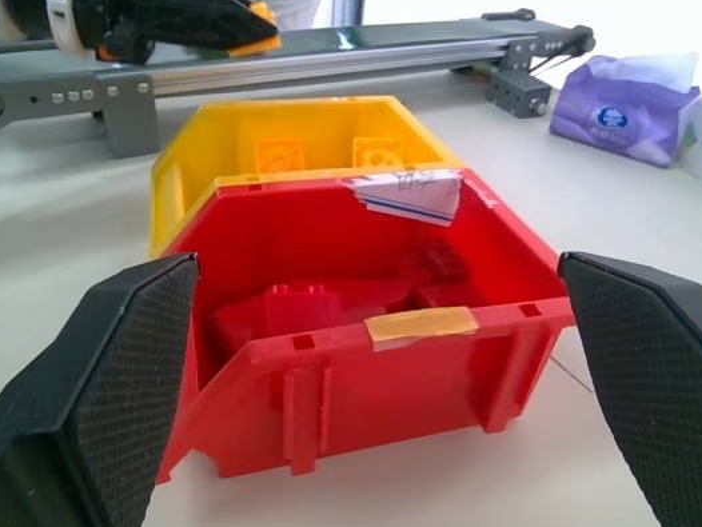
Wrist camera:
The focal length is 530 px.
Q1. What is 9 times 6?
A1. It's 54.

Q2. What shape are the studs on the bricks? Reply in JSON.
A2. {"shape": "round"}

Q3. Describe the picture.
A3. Two plastic bins, one red and one yellow, hold matching toy bricks on a pale table, with a conveyor belt and a purple pack of tissues behind them and dark gripper fingers at the sides.

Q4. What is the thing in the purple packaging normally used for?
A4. It looks like a pack of tissues, which are used for wiping hands, faces or surfaces.

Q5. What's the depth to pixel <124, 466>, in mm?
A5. 67

